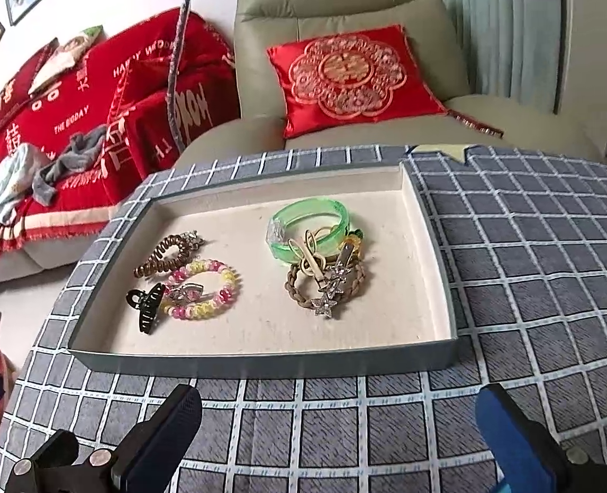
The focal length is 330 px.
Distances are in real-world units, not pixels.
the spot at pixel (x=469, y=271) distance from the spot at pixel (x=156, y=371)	25.1 cm.
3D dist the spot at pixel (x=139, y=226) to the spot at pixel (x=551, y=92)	106.7 cm.
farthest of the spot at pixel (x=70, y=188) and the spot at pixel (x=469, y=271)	The spot at pixel (x=70, y=188).
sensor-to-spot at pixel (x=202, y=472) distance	15.5 cm.
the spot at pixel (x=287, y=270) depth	26.4 cm.
